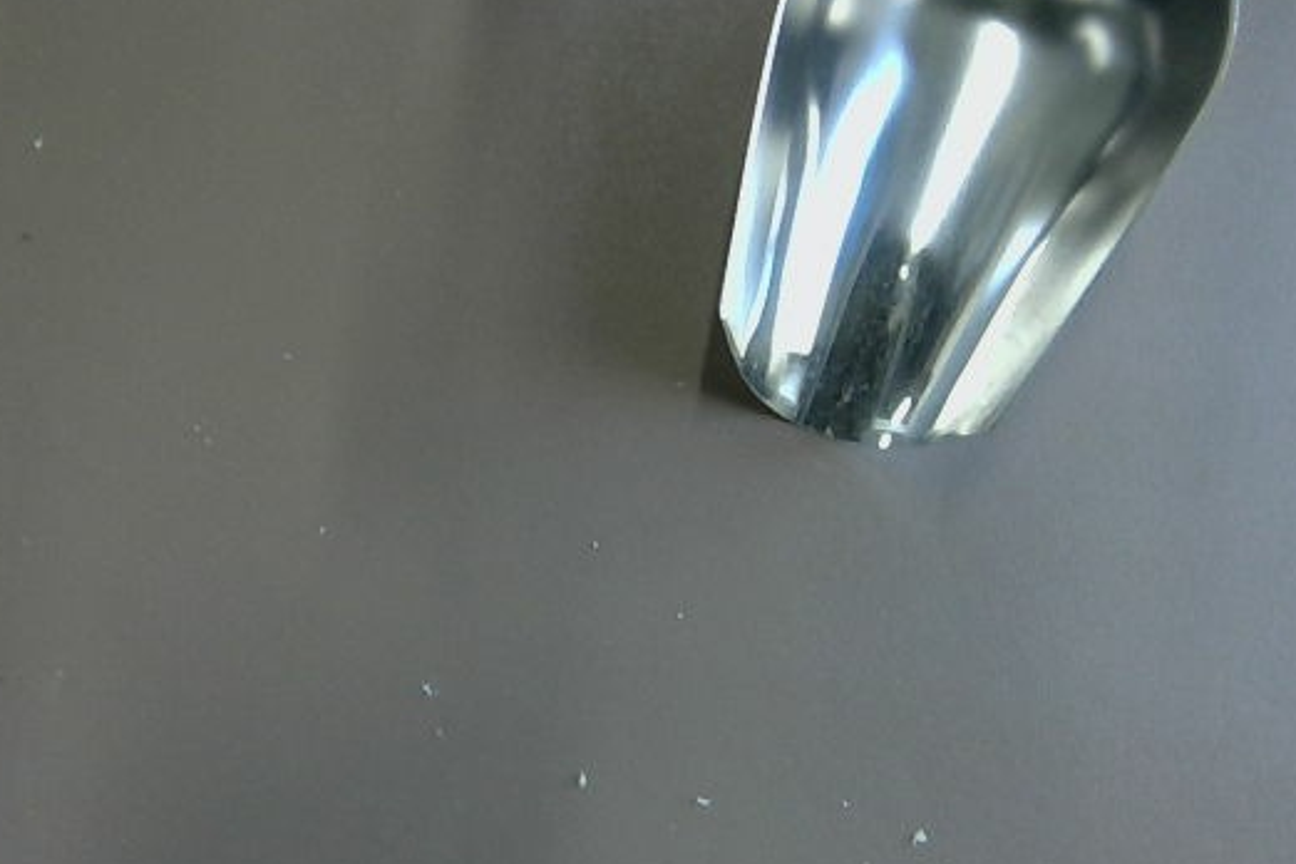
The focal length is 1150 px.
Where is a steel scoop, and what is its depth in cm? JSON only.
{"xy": [1001, 40], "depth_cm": 27.4}
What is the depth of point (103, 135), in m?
0.29
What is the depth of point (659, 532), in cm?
28.1
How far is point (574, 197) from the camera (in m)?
0.29
